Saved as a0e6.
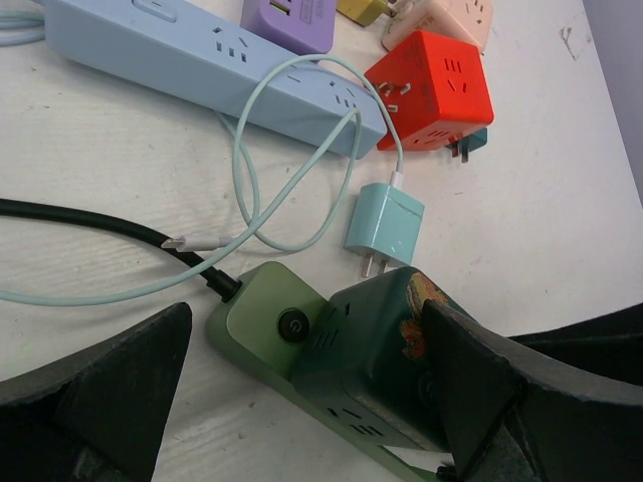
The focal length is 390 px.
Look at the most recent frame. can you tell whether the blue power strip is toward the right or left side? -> left
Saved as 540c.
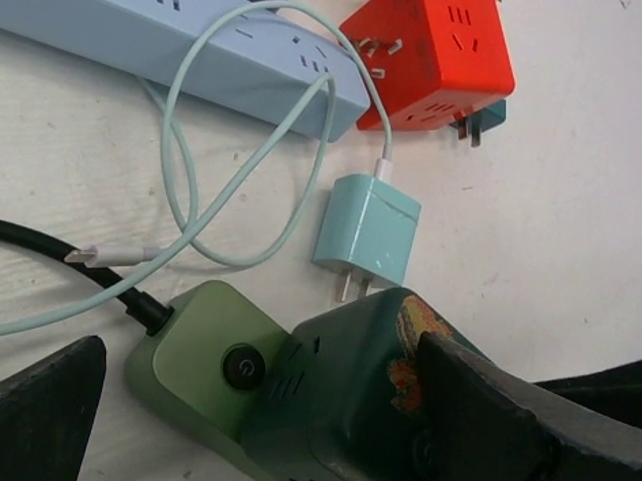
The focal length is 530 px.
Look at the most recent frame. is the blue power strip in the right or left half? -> left
